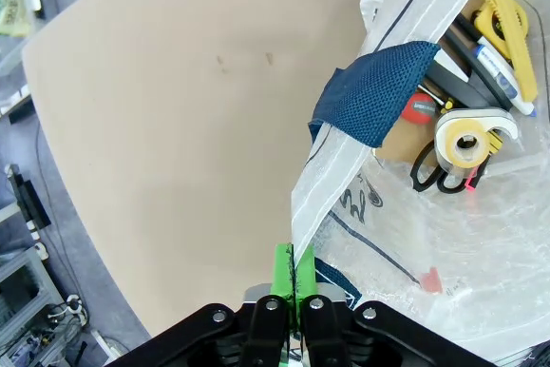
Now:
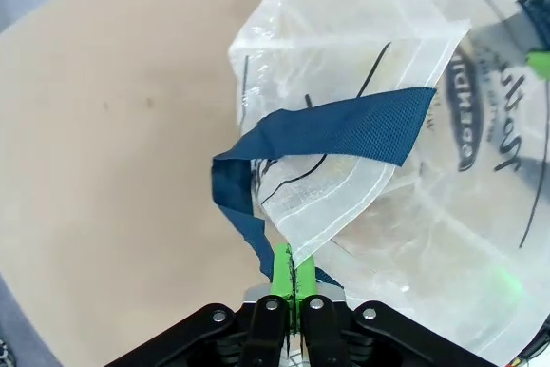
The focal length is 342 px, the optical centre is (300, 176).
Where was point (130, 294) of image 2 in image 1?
[228, 255]
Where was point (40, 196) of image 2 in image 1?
[136, 150]
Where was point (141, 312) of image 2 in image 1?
[237, 275]
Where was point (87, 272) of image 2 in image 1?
[184, 231]
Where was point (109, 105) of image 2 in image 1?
[219, 55]
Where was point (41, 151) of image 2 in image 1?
[139, 103]
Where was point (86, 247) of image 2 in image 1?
[185, 205]
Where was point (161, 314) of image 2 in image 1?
[260, 278]
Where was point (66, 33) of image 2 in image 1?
out of view
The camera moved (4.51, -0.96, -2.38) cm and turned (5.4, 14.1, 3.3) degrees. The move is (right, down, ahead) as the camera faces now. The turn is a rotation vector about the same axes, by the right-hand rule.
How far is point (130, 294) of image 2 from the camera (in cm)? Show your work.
Same point in image 1: (228, 255)
Lens distortion: too large to triangulate
Estimated depth: about 42.7 cm
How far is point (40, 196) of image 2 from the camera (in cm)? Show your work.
Same point in image 1: (136, 150)
Lens distortion: too large to triangulate
Estimated depth: about 37.7 cm
